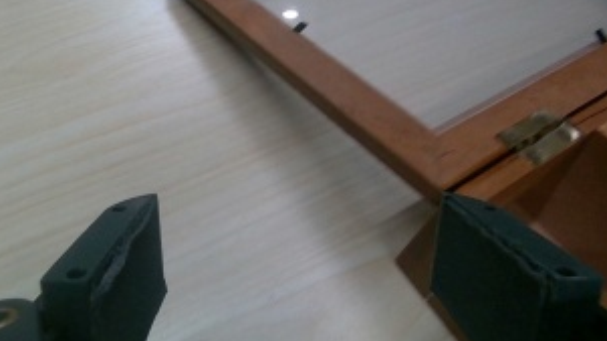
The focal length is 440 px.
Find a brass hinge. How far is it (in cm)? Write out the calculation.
Location: (543, 134)
Opposite edges: (529, 118), (552, 156)
Apparent size = sqrt((552 - 529)**2 + (156 - 118)**2) = 44 px
True size ~ 1.5 cm
Distance = focal length * true size / apparent size = 440 * 1.5 / 44 = 15.0 cm
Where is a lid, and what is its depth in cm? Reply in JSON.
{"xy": [436, 45], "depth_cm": 23.7}
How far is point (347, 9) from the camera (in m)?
0.249
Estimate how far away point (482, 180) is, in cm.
13.6
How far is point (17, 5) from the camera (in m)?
0.232
